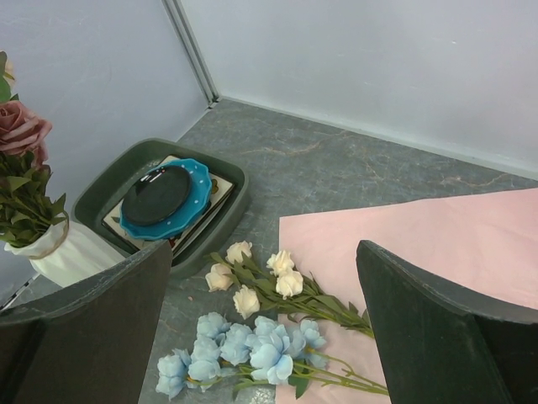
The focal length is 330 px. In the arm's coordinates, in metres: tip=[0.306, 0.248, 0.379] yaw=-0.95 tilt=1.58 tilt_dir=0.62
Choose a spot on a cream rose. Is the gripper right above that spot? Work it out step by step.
Cream rose: at (245, 299)
Where the gripper would land: (332, 399)
Error right in the picture ≈ -0.107 m
Error up in the picture ≈ 0.131 m
Picture right, in the arm's axes = (cos(yaw), sin(yaw)) = (cos(-0.95), sin(-0.95)) = (0.582, -0.813)
Picture up, in the arm's axes = (-sin(yaw), cos(yaw)) = (0.813, 0.582)
Move = error right · picture right + error up · picture up = -0.107 · (0.582, -0.813) + 0.131 · (0.813, 0.582) = (0.044, 0.163) m
New position = tip + move = (0.306, 0.248) + (0.044, 0.163) = (0.350, 0.411) m
Distance to move = √(0.044² + 0.163²) = 0.169 m
Lined up (within 0.02 m)? 0.169 ≥ 0.02, so no
